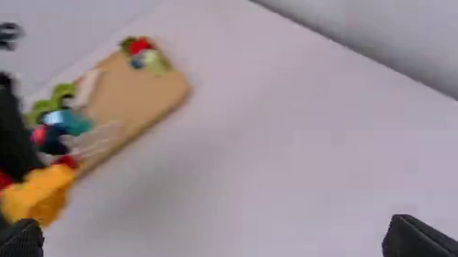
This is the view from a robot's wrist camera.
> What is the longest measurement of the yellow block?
44 mm
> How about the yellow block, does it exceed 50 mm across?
no
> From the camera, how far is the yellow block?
206 mm
